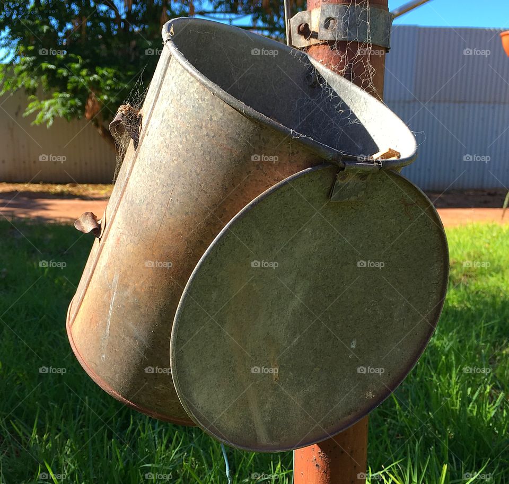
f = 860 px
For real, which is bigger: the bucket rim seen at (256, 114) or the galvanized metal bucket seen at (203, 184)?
The galvanized metal bucket.
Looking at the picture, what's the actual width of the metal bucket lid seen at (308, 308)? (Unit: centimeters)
28.6 cm.
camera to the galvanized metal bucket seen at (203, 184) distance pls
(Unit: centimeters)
75.6 cm.
